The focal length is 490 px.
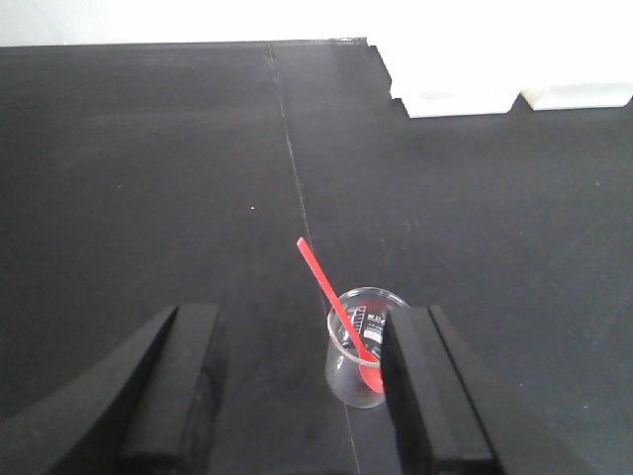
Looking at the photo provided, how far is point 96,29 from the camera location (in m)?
0.669

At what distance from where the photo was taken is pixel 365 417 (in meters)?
0.345

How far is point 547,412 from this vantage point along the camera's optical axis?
13.98 inches

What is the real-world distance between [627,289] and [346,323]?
28.1 centimetres

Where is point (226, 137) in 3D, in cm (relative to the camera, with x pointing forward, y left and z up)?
(55.8, 8.9, 9.0)

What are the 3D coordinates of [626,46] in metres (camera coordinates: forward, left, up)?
(0.614, -0.403, 0.212)

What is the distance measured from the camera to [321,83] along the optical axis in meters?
0.643

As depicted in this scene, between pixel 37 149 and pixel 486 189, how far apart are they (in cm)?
48.1

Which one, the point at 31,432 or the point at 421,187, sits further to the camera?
the point at 421,187

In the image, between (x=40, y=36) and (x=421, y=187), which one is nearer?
(x=421, y=187)

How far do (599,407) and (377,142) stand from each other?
0.332 meters

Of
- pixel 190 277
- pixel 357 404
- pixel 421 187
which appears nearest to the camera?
pixel 357 404

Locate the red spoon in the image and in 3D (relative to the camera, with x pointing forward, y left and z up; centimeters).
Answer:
(332, 294), at (31.3, -1.8, -5.1)

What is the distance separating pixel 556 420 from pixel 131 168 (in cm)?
44.3

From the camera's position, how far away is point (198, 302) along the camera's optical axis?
0.402 metres

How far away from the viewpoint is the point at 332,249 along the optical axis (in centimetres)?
44.9

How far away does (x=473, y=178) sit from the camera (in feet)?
1.724

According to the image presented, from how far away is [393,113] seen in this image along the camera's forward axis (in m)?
0.602
